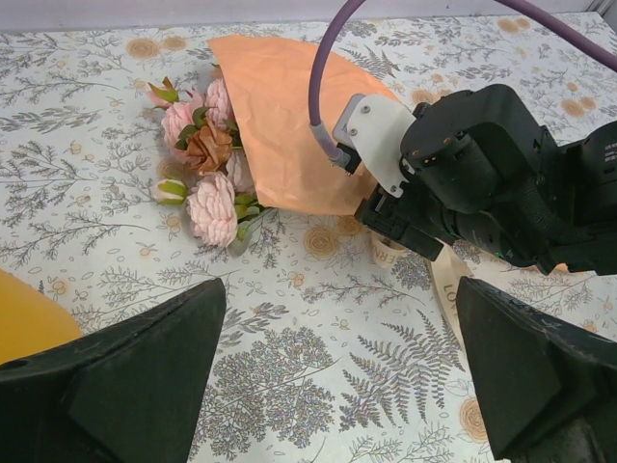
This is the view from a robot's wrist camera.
3D dist the point at <614, 378> to the point at <579, 197> (cm) = 20.9
depth of the point at <135, 347> (cm) = 8.9
the point at <91, 241> depth value (cm) = 42.5
the point at <579, 197> compared to the point at <248, 271>, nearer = point at <579, 197>
the point at <614, 378> depth value (cm) = 5.9
the point at <292, 147> distance from viewpoint (cm) = 40.2
